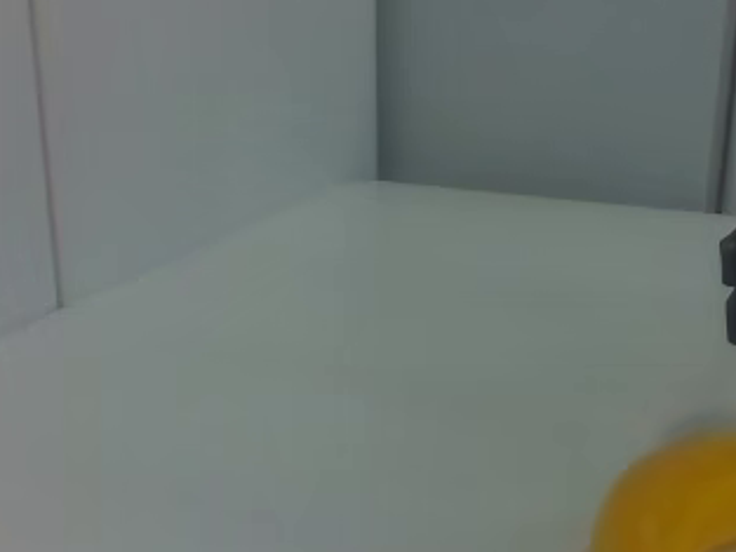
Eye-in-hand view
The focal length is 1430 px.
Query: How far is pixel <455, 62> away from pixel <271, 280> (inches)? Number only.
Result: 13.1
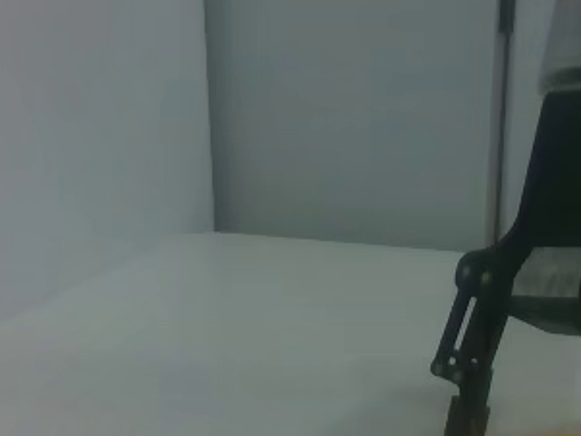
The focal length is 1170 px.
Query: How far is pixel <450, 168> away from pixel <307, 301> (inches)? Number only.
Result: 9.8
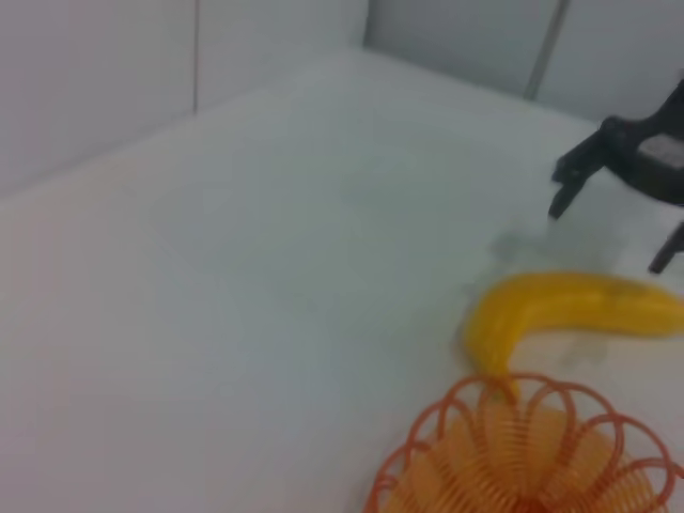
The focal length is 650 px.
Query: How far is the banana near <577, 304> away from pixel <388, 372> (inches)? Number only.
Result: 6.1
